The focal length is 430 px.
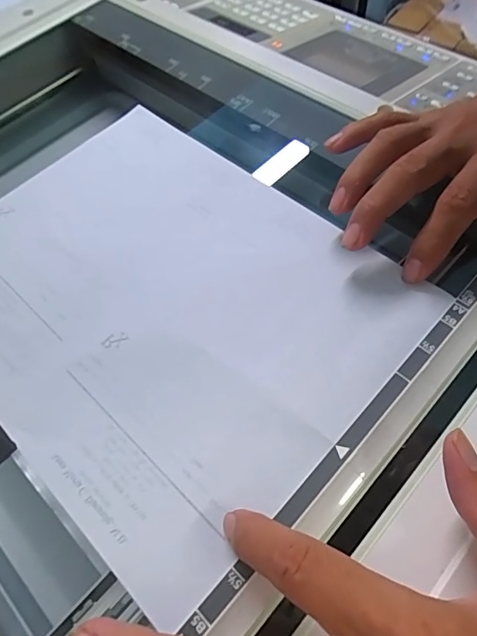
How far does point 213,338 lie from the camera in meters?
0.232

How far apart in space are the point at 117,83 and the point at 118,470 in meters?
0.403

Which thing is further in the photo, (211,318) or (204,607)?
(211,318)

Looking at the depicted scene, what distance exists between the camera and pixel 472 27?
155.2 centimetres

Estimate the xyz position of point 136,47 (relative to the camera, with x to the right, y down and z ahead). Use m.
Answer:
(-0.089, -0.235, 0.385)

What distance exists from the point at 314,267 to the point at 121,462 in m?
0.149

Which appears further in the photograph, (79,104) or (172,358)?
(79,104)

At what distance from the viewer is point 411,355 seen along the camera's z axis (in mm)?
219

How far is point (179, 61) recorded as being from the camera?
37.0 cm

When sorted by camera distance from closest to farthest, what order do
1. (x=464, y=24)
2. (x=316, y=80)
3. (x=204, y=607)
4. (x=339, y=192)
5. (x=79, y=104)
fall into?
1. (x=204, y=607)
2. (x=339, y=192)
3. (x=316, y=80)
4. (x=79, y=104)
5. (x=464, y=24)

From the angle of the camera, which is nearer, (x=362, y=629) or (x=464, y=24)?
(x=362, y=629)

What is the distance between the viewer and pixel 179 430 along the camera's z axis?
0.687ft

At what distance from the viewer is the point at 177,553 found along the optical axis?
0.603 feet

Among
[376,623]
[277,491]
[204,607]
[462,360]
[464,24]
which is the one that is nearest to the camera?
[376,623]

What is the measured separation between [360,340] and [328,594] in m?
0.125

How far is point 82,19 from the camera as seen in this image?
426mm

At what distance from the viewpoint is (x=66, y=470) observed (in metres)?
0.205

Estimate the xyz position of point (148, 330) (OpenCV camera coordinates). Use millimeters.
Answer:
(-50, 8, 240)

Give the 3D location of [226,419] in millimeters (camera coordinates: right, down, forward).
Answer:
(-6, 51, 210)

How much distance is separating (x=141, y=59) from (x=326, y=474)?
37.5 cm

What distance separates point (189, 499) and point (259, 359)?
76mm

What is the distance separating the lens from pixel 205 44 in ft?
1.276

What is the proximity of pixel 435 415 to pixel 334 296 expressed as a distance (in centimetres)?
8.1
